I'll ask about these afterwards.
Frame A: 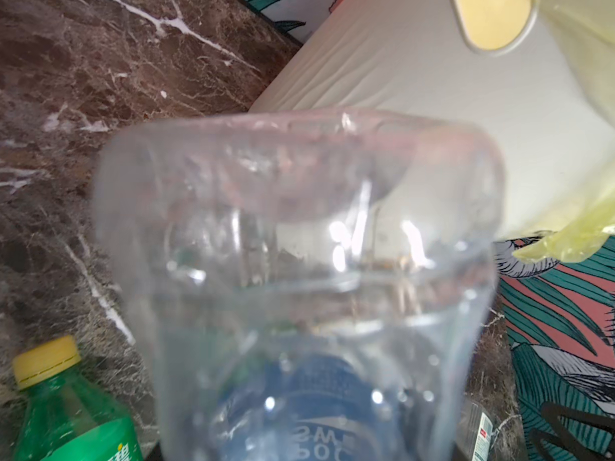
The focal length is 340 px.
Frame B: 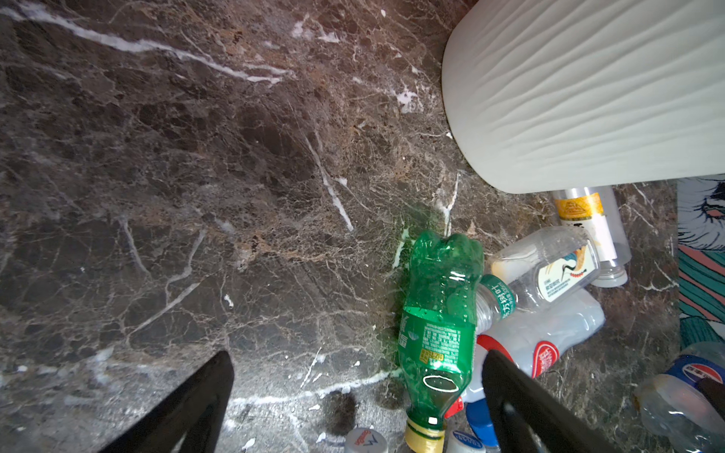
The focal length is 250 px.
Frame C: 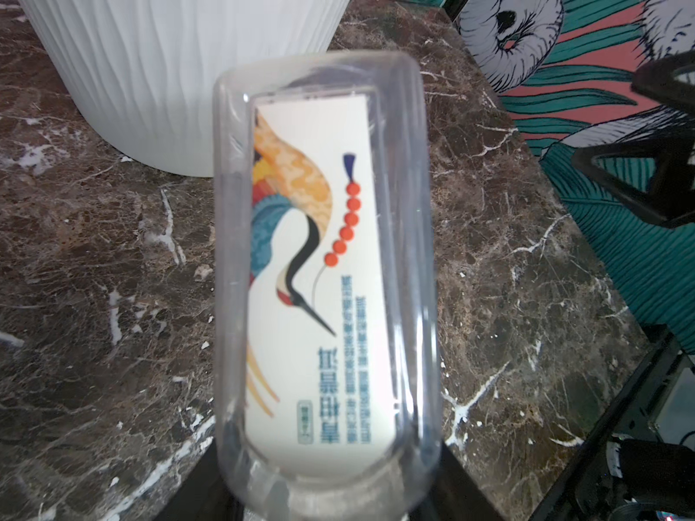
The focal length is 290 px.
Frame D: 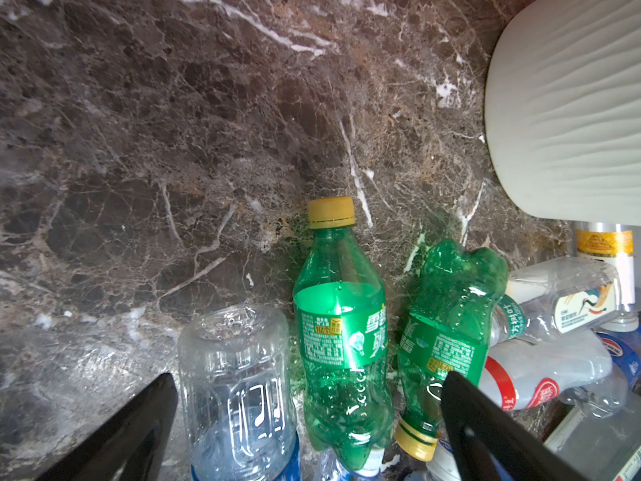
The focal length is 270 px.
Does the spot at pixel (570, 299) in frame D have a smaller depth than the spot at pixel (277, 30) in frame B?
no
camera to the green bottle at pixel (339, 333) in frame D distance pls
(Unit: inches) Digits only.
6.3
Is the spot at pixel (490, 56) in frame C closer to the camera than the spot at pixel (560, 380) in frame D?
no
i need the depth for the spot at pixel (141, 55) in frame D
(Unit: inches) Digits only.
6.0
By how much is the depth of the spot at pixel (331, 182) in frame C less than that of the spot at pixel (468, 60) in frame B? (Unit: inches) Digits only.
7.4
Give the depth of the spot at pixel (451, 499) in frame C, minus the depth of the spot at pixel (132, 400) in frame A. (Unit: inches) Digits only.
-7.4
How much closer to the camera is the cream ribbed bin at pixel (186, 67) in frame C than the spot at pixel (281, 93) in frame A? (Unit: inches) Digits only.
5.5
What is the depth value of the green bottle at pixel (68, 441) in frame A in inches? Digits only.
7.2
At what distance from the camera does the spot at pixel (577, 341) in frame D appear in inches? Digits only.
11.4
